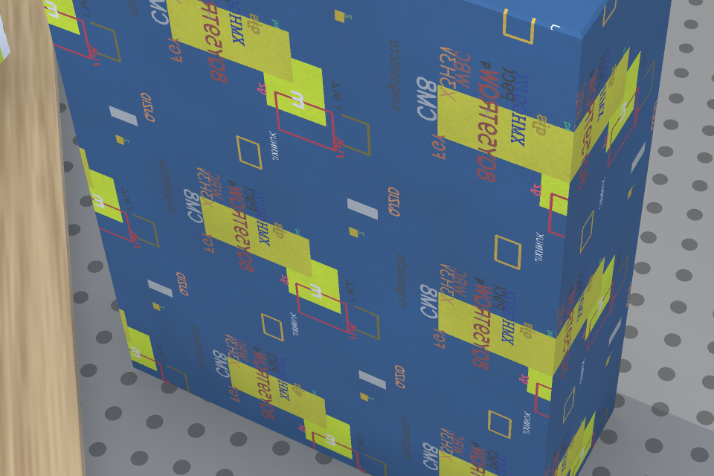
(1) What depth does the camera see pixel (410, 33) at, in cm? Just the number.
Solution: 35.6
(2) Which one is less deep in the scene, pixel (541, 103) or pixel (28, 171)?
Solution: pixel (541, 103)
(3) How far does the camera sit from pixel (199, 42), in cm? Just the number.
Solution: 39.7
(4) Estimate the real-world distance between pixel (238, 26) and pixel (410, 33). Report lengths in cm. Just the number.
Solution: 5.0
